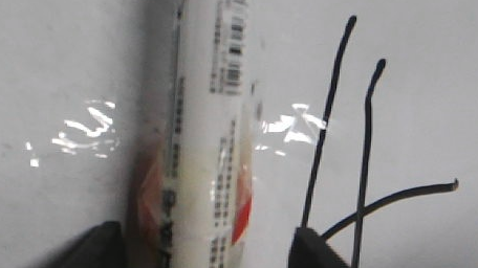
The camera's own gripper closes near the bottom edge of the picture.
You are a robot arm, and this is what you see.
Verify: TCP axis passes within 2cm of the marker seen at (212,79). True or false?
false
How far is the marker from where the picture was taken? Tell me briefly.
Its depth is about 10.4cm.
